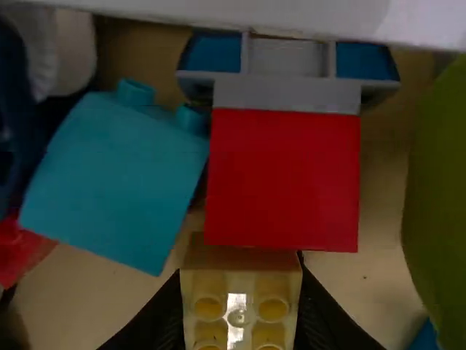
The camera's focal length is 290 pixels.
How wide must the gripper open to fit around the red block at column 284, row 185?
1.2 inches.
